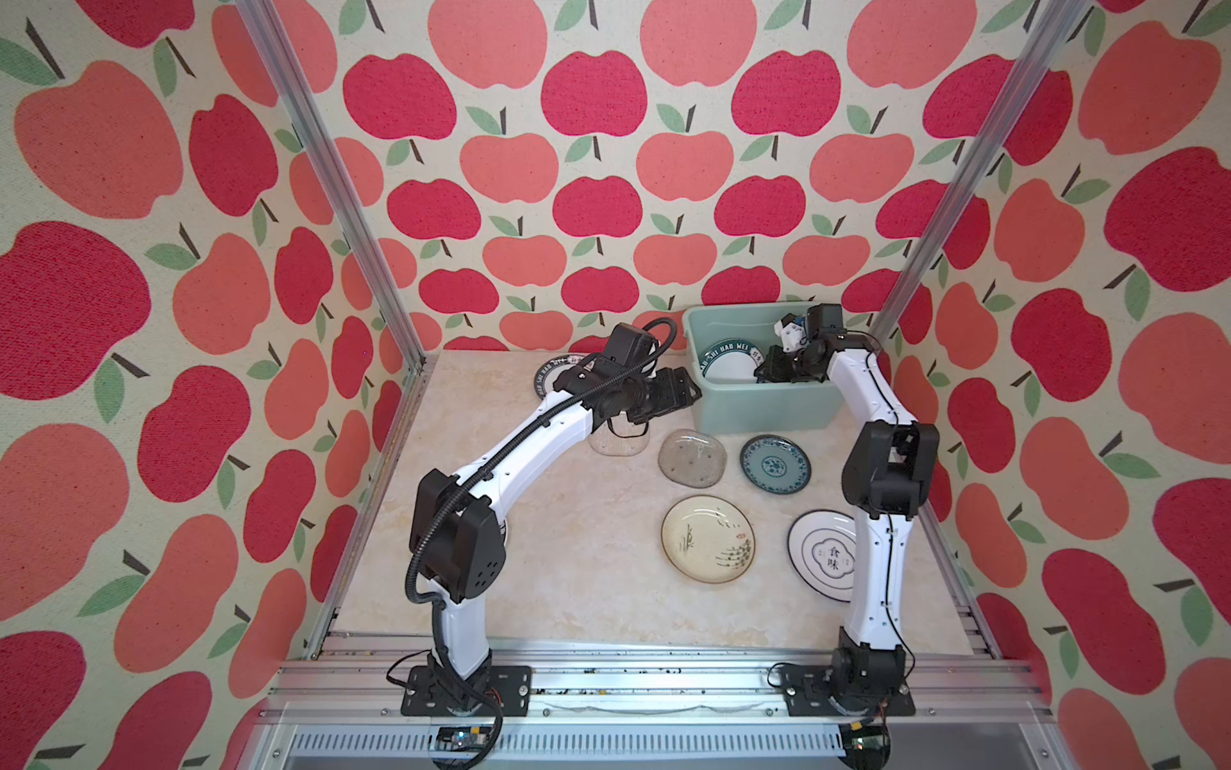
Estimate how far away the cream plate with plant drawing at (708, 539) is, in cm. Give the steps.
Edge pixels: (660, 539), (756, 539)
True span ≈ 18.3 cm
Apparent span = 756 - 660 = 96 px
Focal length ≈ 470 px
Distance = focal length × true span / apparent span = 470 × 18.3 / 96 = 89.6 cm
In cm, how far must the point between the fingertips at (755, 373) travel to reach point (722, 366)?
8.8
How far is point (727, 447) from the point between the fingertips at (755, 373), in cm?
17.6
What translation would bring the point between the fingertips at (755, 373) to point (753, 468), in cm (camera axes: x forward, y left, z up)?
-2.8, 1.3, -20.6
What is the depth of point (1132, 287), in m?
0.62
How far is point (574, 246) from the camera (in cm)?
103.7
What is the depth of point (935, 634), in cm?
81.0
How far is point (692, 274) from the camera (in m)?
1.09
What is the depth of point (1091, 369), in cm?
66.7
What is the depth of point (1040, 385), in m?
0.75
